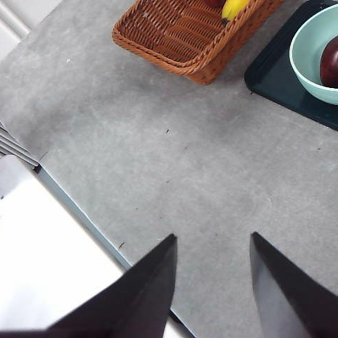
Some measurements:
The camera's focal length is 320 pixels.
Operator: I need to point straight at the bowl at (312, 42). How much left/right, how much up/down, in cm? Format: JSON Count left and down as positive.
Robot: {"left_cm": -11, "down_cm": -7}
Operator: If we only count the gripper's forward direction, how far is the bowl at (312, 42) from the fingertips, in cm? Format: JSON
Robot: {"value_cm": 29}
